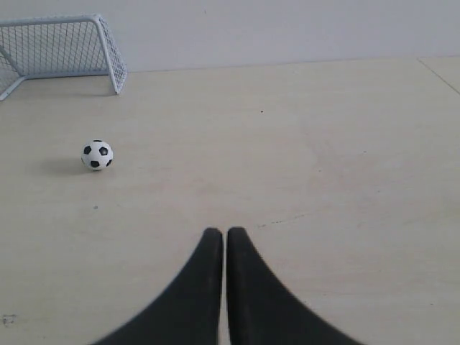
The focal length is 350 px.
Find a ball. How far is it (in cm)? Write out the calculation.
Location: (97, 155)
Endpoints: (83, 162), (110, 148)
Span in pixels = √((110 - 83)² + (162 - 148)²) = 30 px
Actual span ≈ 3.4 cm
Depth = focal length × actual span / span in pixels = 350 × 3.4 / 30 = 39.7 cm
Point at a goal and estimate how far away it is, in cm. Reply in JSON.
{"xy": [61, 47], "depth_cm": 62.3}
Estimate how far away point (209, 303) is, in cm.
7.3
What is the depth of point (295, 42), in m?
0.639
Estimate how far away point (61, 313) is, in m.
0.288
